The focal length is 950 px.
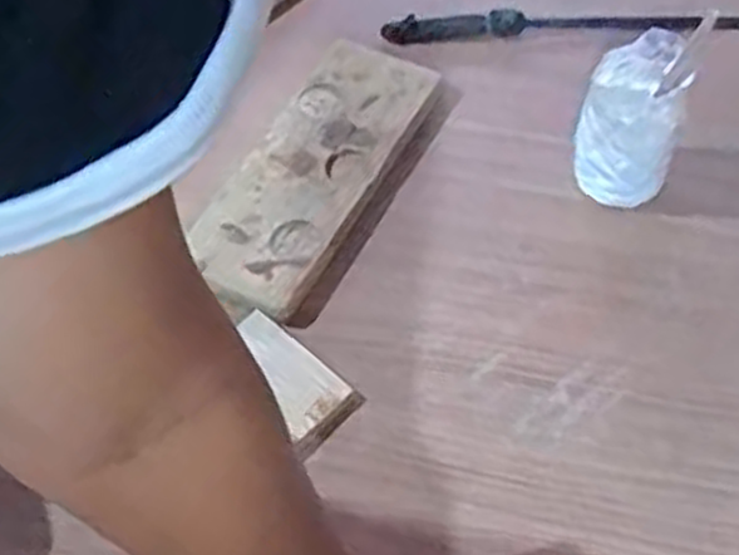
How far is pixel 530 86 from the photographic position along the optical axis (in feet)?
2.44

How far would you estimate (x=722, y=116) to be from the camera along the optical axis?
0.73 m

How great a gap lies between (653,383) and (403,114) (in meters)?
0.27

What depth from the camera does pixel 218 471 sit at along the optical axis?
29.9 cm

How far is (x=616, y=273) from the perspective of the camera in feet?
2.12

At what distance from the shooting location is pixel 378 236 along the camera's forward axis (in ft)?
2.21

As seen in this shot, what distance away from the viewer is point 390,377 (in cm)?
61.2

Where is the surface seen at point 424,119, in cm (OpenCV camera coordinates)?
(4.2, -12.1, 74.0)

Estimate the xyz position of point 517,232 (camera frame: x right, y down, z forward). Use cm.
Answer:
(10.4, -3.1, 67.2)

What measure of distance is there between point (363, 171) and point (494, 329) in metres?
0.15

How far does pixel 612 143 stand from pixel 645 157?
23mm

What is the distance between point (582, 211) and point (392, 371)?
0.608 ft

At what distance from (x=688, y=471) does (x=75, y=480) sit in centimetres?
39.7

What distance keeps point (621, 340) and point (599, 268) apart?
0.06 meters

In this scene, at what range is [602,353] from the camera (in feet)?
2.02

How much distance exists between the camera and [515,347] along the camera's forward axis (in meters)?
0.62

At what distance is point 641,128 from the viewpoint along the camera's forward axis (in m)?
0.62

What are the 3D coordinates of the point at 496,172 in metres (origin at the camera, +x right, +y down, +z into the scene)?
(0.093, -0.076, 0.702)
